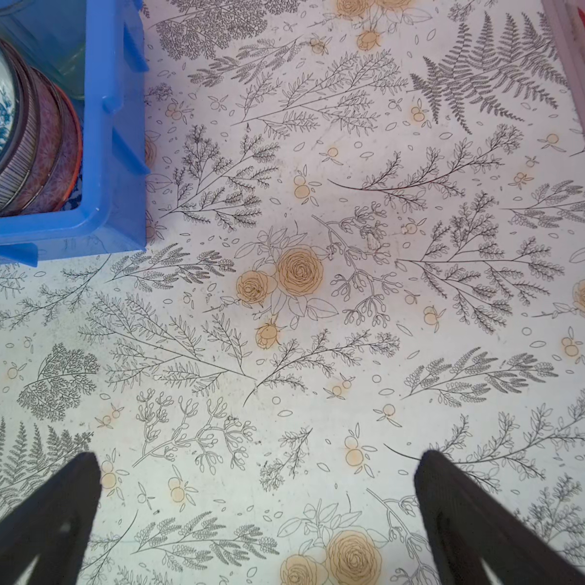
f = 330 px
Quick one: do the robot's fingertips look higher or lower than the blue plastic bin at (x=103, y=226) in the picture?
lower
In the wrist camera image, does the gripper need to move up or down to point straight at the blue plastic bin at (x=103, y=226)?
up
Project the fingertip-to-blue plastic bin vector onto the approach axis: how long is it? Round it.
14 cm
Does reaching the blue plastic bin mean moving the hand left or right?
left
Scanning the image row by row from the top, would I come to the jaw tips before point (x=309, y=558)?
yes
